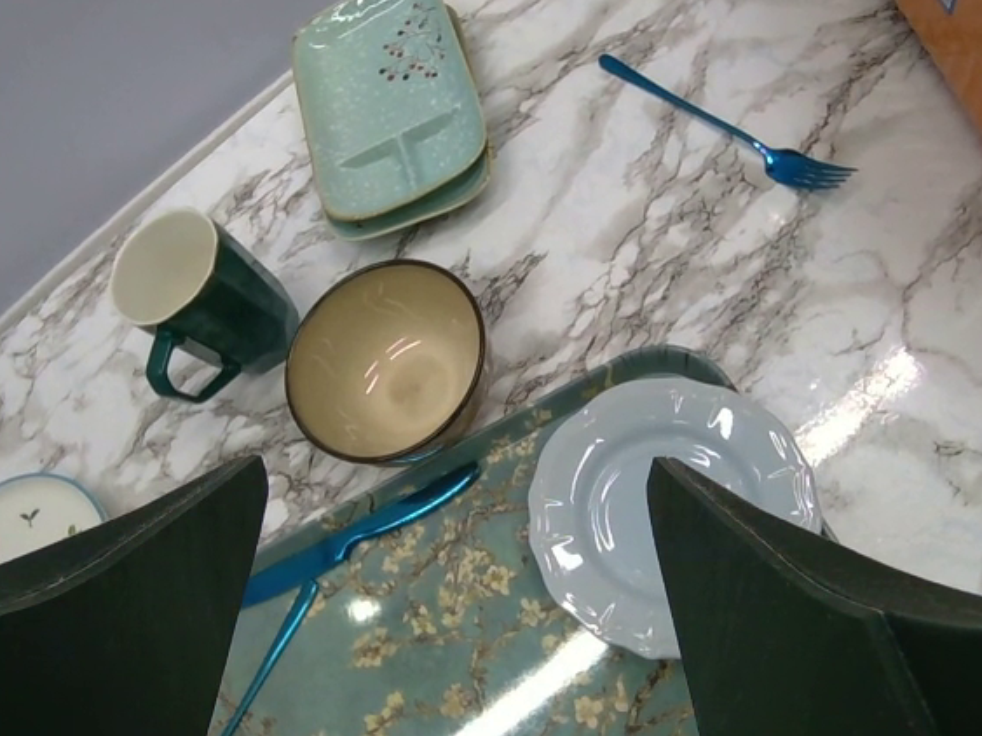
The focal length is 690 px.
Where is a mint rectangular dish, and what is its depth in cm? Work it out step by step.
Position in the image: (393, 117)
Endpoints: (305, 123), (468, 68)
Apparent size = √((468 - 305)² + (123 - 68)²) = 172 px
Physical size ≈ 13.6 cm
Distance = focal length × physical size / apparent size = 690 × 13.6 / 172 = 54.6 cm
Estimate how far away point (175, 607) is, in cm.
10.8
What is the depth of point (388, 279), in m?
0.431
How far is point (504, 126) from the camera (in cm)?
52.3
